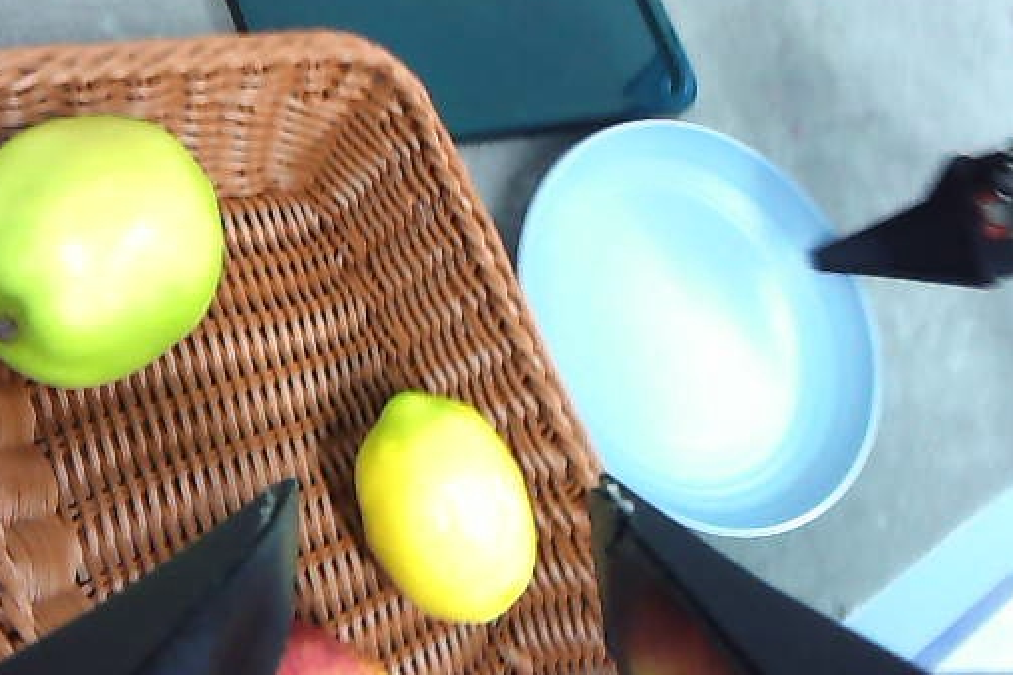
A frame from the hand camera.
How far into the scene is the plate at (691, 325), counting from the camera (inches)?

~18.3 in

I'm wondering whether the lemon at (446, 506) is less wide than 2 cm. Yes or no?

no

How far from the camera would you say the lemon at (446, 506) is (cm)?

~27.8 cm

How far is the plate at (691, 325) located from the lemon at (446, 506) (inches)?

~9.1 in

